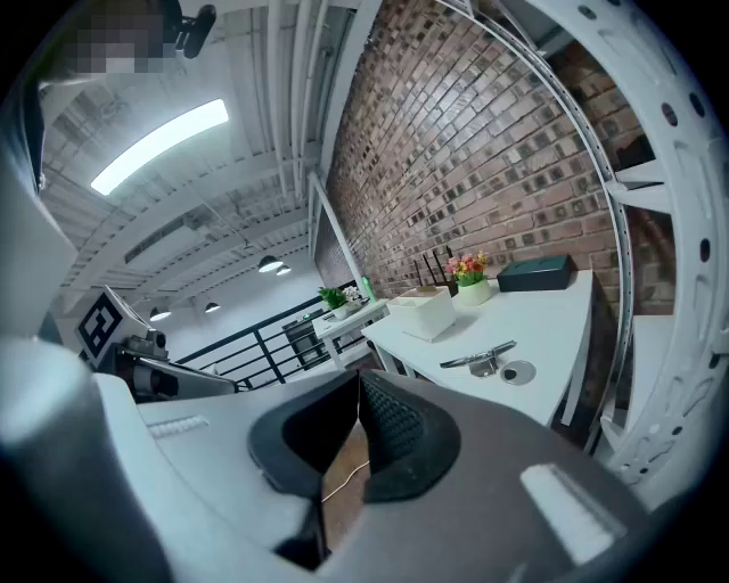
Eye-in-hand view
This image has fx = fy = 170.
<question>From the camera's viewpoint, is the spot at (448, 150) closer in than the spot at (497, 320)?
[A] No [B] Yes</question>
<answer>[A]</answer>
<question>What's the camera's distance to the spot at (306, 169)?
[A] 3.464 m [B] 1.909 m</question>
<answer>[B]</answer>
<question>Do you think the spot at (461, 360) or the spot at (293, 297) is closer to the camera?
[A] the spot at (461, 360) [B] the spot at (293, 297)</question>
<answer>[A]</answer>
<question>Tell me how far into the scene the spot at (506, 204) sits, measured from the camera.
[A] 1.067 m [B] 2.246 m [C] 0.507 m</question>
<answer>[C]</answer>
